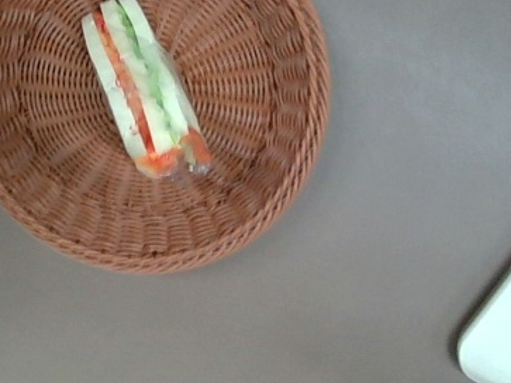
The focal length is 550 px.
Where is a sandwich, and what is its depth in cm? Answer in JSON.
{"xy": [142, 86], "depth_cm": 37.9}
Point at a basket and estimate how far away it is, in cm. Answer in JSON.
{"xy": [19, 171], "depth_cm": 46.4}
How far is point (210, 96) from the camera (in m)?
0.461
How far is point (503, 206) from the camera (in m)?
0.494
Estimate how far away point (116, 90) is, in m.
0.383
